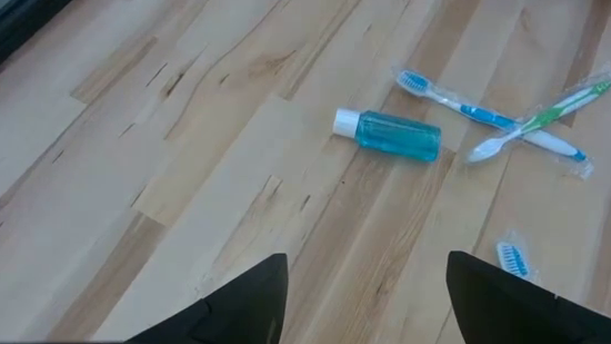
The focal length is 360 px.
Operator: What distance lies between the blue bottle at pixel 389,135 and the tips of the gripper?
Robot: 8.2 inches
